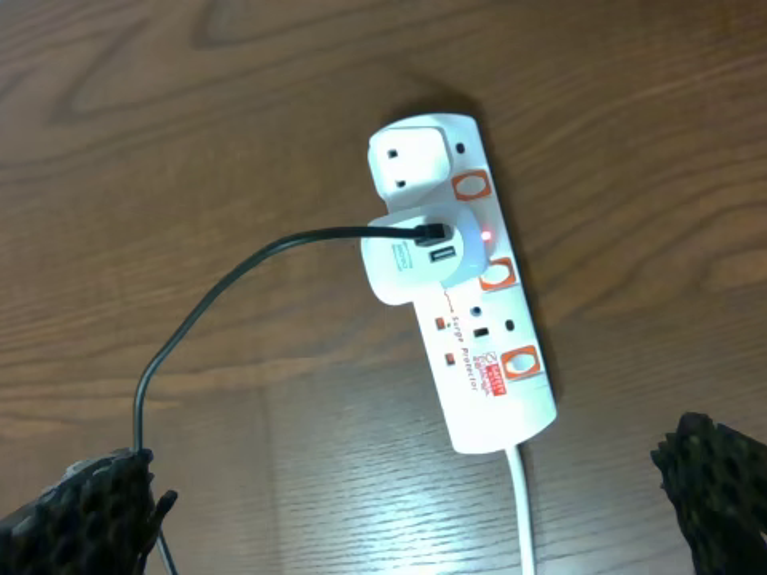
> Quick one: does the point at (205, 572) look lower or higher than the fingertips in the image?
The point at (205, 572) is lower in the image.
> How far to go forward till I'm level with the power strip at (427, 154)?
24.2cm in the pointing direction.
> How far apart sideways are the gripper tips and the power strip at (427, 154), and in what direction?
My estimate is 2.2cm right.
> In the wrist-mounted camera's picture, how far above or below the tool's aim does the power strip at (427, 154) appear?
Jog 1.4cm up.
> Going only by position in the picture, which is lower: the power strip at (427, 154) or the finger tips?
In the picture, the finger tips appear lower than the power strip at (427, 154).
